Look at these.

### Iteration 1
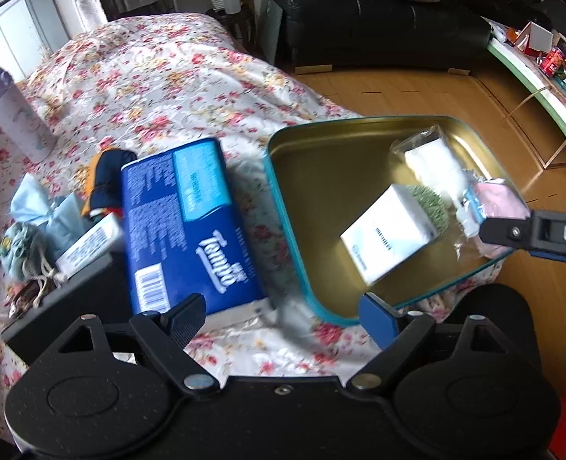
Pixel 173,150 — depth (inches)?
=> 9.5 in.
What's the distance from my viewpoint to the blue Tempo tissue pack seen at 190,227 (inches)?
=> 8.0 in.
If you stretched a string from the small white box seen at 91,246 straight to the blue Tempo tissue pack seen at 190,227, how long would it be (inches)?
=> 4.0 in.

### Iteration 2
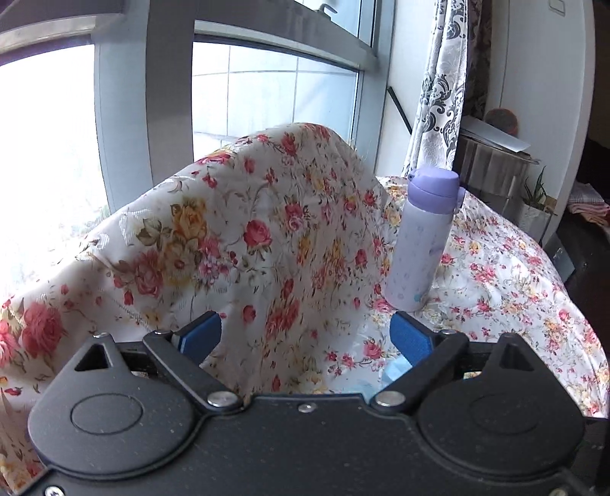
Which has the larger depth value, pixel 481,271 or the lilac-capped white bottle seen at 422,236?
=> Pixel 481,271.

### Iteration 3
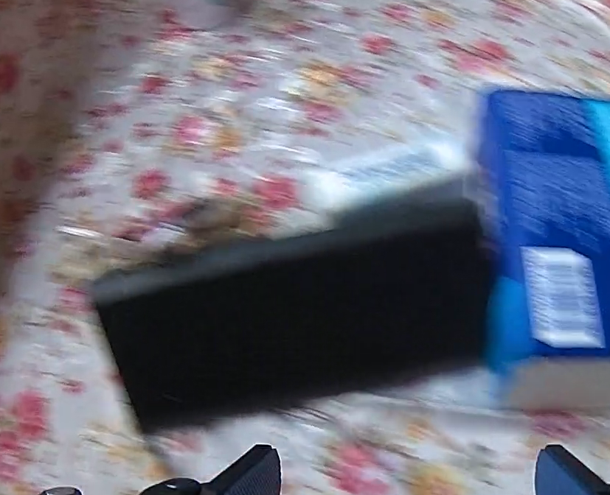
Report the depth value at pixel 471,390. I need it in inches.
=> 9.2 in.
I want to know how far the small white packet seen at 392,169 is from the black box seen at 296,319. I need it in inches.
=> 3.3 in.
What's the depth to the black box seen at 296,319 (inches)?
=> 8.8 in.

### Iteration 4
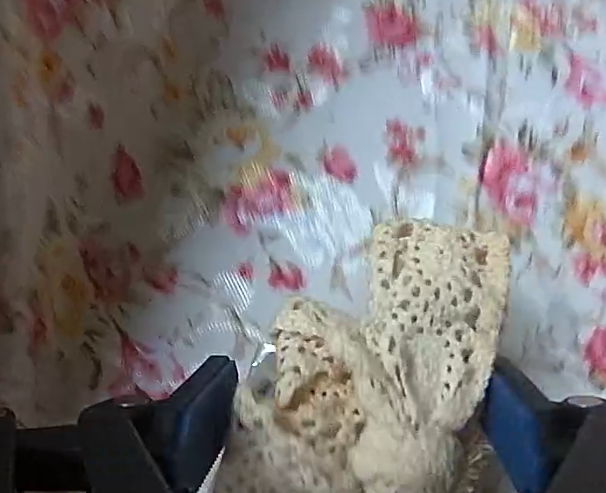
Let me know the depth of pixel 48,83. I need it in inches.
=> 6.4 in.
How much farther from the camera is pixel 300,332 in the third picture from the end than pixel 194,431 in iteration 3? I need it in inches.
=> 1.7 in.
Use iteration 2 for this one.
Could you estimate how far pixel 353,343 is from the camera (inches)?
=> 12.5 in.
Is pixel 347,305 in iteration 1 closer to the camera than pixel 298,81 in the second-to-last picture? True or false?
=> True.
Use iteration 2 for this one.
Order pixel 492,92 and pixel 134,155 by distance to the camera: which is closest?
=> Pixel 134,155.
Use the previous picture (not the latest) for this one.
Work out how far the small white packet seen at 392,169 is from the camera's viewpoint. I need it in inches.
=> 10.0 in.
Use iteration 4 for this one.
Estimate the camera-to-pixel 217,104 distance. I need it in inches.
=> 9.1 in.
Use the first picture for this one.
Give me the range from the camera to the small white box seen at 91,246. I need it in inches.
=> 8.3 in.
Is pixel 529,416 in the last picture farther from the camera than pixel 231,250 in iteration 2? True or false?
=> False.
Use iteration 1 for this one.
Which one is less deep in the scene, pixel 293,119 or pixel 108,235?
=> Pixel 108,235.
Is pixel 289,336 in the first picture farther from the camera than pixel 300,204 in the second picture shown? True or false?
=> False.
